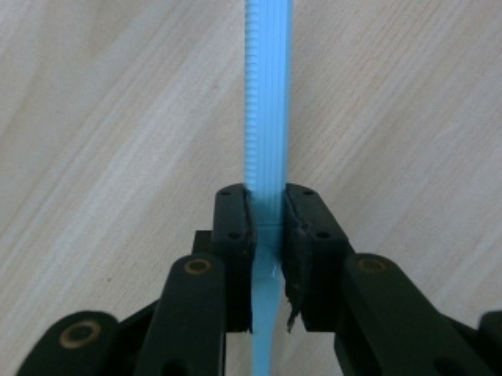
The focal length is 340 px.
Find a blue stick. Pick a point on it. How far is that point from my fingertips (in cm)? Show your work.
Where the fingertips would meet: pixel (265, 211), depth ≈ 11.4 cm
Blue stick: pixel (267, 118), depth ≈ 8.7 cm
Ahead = object depth - fingertip depth = 8.7 - 11.4 = -2.7 cm
Right of the fingertips ≈ -0.2 cm
Down from the fingertips ≈ -2.5 cm
Total distance = √(ahead² + right² + down²) = √((-2.7)² + (-0.2)² + (-2.5)²) = 3.7 cm
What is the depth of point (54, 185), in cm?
13.4
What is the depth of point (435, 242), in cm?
12.8
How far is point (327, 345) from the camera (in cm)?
13.2
